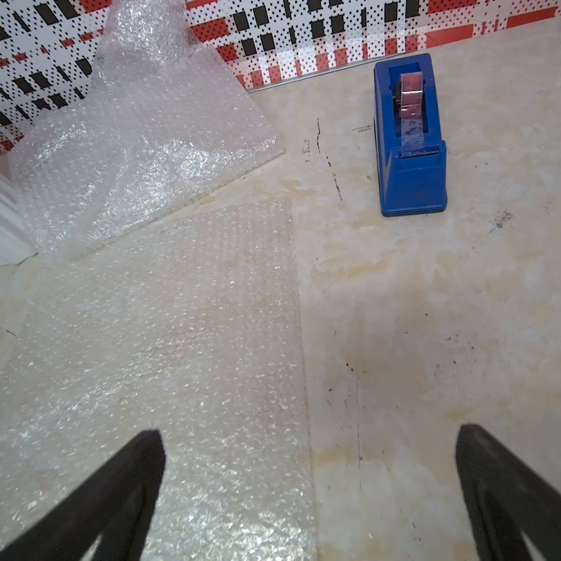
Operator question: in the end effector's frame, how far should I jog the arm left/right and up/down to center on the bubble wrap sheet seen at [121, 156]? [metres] You'd move 0.213 m left and 0.042 m up.
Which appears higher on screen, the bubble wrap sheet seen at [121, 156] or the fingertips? In the picture, the bubble wrap sheet seen at [121, 156] appears higher than the fingertips.
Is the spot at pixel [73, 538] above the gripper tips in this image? No.
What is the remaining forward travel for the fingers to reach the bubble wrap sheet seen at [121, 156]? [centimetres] About 30.9 cm.
